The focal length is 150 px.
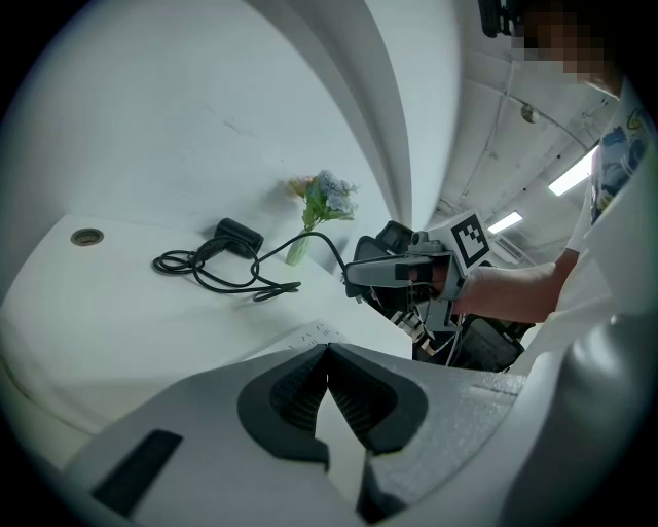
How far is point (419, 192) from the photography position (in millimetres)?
1525

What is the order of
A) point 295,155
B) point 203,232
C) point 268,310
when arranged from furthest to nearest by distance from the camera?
point 295,155 → point 203,232 → point 268,310

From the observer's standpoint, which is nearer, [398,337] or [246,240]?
[246,240]

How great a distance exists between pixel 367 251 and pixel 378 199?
44.5cm

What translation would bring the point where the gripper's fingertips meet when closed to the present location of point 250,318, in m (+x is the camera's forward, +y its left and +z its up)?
(0.119, 0.135, -0.037)

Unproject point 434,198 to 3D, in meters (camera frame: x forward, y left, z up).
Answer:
(2.681, -2.150, 1.317)

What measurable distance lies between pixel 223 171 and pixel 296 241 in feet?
0.964

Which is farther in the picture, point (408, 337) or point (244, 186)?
point (408, 337)

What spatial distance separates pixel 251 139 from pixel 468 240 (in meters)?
0.507

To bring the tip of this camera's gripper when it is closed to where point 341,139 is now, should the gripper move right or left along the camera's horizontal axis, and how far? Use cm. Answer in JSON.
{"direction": "right", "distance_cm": 4.6}

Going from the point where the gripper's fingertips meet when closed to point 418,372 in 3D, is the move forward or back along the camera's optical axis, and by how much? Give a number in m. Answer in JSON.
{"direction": "back", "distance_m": 0.054}

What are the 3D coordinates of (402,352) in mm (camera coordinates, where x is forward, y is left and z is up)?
(376, -206, -252)

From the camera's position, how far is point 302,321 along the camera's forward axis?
0.980ft

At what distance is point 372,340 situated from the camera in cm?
36.6

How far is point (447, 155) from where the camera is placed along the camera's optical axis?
5.827ft

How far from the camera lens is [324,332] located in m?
0.246

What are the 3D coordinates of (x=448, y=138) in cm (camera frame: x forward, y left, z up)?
(140.0, -156.9, 162.9)

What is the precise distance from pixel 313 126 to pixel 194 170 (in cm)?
39.1

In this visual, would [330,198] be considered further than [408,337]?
No

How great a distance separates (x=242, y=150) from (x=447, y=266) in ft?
1.641

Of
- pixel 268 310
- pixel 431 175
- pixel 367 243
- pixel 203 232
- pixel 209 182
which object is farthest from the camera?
pixel 431 175

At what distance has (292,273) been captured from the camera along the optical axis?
480 millimetres

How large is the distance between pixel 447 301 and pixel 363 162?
2.672ft

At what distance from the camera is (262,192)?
441 mm

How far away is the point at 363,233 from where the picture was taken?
125.0cm

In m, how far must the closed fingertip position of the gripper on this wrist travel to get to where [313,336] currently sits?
0.136

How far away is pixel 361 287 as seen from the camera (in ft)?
0.649
